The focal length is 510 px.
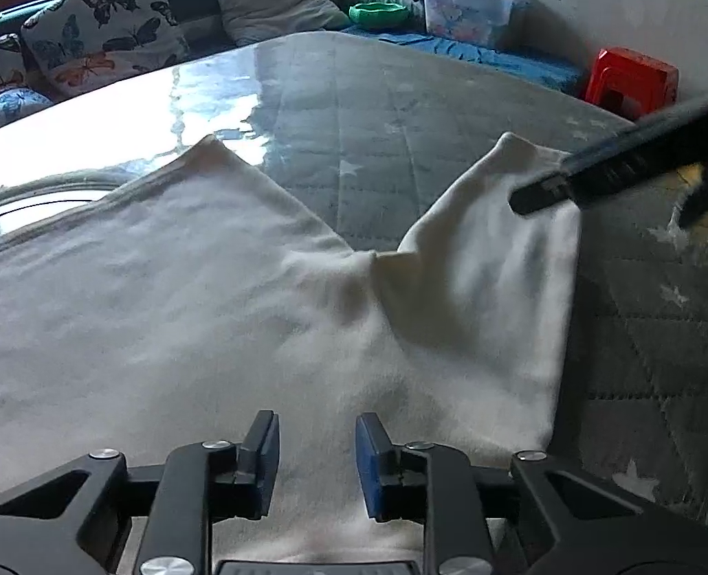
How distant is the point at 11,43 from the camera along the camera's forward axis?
55.69 inches

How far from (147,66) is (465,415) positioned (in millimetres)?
2005

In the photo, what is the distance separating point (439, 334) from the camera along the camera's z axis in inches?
9.06

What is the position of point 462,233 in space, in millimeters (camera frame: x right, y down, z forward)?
(64, -31, 295)

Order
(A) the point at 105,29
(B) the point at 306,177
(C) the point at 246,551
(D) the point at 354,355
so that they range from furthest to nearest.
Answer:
(A) the point at 105,29 > (B) the point at 306,177 > (D) the point at 354,355 > (C) the point at 246,551

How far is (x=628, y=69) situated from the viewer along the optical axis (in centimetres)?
152.6

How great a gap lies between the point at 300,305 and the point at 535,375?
11.4 centimetres

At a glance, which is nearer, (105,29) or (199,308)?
(199,308)

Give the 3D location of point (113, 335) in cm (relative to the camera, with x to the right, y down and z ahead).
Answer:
(-11.6, 2.3, 22.8)

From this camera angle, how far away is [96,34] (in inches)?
63.18

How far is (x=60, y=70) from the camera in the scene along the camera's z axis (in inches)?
61.35

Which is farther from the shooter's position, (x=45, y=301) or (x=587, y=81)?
(x=587, y=81)

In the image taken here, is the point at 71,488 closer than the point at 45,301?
Yes

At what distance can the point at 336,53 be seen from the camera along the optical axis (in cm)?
63.8

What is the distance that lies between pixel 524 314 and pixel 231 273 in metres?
0.151

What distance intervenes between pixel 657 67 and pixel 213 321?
74.09 inches

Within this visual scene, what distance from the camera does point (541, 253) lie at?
0.283 meters

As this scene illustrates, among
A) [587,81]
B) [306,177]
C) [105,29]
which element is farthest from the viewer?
[587,81]

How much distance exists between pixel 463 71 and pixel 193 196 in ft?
1.366

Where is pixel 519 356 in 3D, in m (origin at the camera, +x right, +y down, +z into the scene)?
(0.075, 0.031, 0.222)

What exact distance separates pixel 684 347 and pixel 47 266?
1.215 feet

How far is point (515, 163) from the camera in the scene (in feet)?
1.203

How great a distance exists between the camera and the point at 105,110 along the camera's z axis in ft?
1.584
